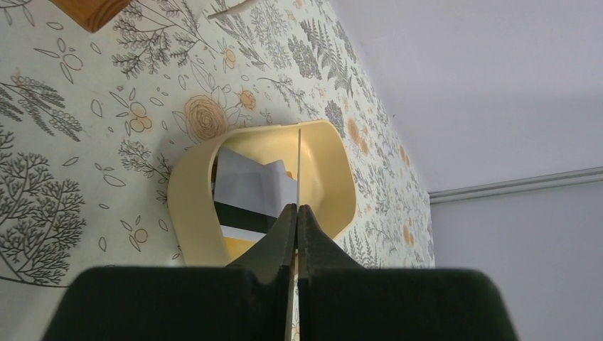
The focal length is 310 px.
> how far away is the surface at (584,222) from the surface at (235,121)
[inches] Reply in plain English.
Somewhere around 33.3in.
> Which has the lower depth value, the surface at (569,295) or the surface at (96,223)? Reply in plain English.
The surface at (96,223) is nearer the lens.
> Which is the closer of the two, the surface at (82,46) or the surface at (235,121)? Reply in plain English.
The surface at (82,46) is closer to the camera.
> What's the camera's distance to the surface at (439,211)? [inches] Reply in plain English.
Maybe 35.2in.
